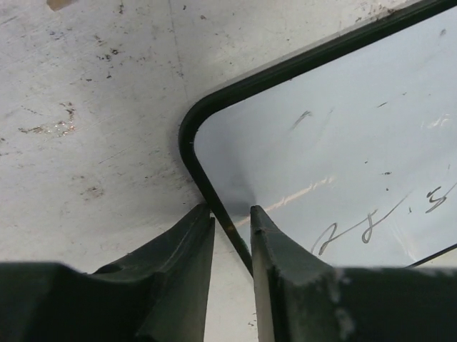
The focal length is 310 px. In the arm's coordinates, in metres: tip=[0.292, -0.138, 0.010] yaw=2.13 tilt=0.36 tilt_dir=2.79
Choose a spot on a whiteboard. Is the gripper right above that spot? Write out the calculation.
Whiteboard: pixel (380, 151)
Going straight down, the gripper lands at: (228, 207)
Error right in the picture ≈ 0.080 m
Error up in the picture ≈ 0.018 m
Picture right, in the arm's axes = (cos(yaw), sin(yaw)) = (cos(2.13), sin(2.13)) = (-0.531, 0.848)
Picture up, in the arm's axes = (-sin(yaw), cos(yaw)) = (-0.848, -0.531)
Move = error right × picture right + error up × picture up = 0.080 × (-0.531, 0.848) + 0.018 × (-0.848, -0.531) = (-0.058, 0.058) m
Target = tip + move = (0.292, -0.138) + (-0.058, 0.058) = (0.234, -0.080) m
Distance to move = √((-0.058)² + 0.058²) = 0.082 m
Lined up (within 0.02 m)? 0.082 ≥ 0.02, so no
